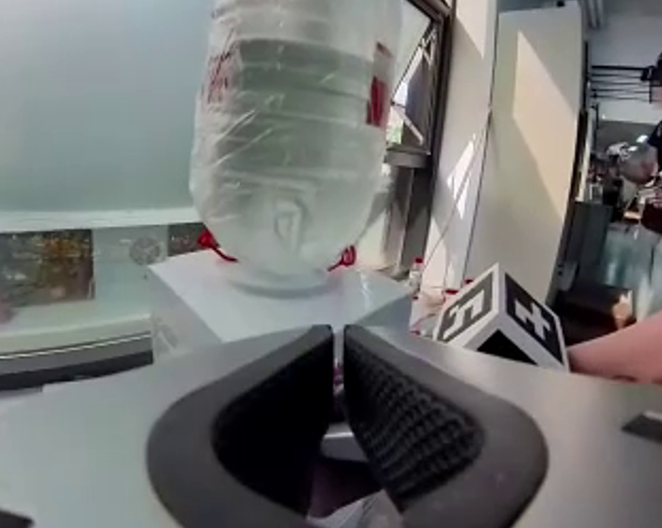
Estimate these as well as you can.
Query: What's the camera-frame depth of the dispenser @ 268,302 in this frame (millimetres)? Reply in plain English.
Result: The dispenser @ 268,302 is at a depth of 394 mm.
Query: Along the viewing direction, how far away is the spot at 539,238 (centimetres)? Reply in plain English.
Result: The spot at 539,238 has a depth from the camera of 133.9 cm.
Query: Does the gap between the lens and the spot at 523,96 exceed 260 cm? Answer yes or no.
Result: no
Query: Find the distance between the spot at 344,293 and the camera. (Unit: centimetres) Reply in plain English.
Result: The spot at 344,293 appears at a camera distance of 44.3 cm.
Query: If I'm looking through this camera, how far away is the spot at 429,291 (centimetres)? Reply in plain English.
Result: The range from the camera to the spot at 429,291 is 152.5 cm.
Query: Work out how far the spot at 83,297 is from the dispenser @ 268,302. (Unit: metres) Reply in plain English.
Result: The estimated distance from the dispenser @ 268,302 to the spot at 83,297 is 0.765 m.
